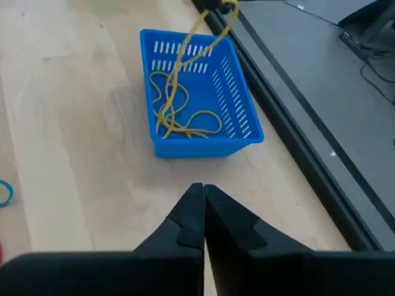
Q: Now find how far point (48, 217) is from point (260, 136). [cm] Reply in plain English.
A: approx 21.2 centimetres
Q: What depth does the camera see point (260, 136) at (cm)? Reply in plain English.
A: I'd say 26.8 centimetres.
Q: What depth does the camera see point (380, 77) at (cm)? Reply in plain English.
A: Roughly 214.5 centimetres from the viewpoint.
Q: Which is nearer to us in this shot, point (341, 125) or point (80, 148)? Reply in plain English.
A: Should be point (80, 148).
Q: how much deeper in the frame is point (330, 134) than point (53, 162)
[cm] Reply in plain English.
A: Point (330, 134) sits 139.9 centimetres further back.
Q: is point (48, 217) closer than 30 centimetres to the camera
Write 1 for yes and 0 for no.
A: 1
